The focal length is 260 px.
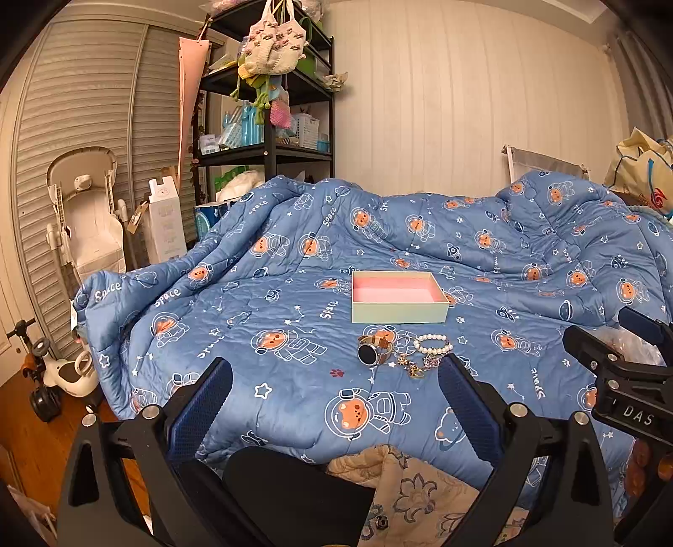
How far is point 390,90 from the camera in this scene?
131.3 centimetres

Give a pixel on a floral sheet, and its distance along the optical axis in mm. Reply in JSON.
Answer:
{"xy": [421, 488], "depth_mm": 178}

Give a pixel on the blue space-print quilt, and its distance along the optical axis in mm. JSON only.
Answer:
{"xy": [274, 328], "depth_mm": 479}

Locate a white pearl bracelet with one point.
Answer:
(432, 343)

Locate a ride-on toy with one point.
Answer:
(63, 375)

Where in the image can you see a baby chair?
(86, 211)

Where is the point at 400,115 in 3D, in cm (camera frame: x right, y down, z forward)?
(41.8, -108.3, 136.7)

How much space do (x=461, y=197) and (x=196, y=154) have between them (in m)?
1.273

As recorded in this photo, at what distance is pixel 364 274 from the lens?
625 mm

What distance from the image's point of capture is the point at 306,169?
5.612 ft

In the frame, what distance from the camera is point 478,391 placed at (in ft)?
0.262

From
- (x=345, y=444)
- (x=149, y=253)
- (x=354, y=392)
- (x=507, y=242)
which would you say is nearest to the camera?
(x=345, y=444)

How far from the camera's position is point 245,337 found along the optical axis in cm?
44.5

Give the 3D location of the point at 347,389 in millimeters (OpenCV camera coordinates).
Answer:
(17, 146, 337)

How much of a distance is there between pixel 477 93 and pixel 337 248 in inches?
56.77

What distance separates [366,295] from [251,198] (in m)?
0.519

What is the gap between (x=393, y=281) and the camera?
629 mm

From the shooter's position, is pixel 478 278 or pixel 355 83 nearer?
pixel 478 278

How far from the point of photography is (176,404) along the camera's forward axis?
0.073 meters

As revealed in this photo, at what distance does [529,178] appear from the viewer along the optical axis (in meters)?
0.750

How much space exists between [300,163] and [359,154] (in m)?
0.433

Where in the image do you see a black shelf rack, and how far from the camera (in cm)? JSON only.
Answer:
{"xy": [270, 146], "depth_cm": 93.6}

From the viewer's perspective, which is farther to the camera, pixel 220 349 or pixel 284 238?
pixel 284 238
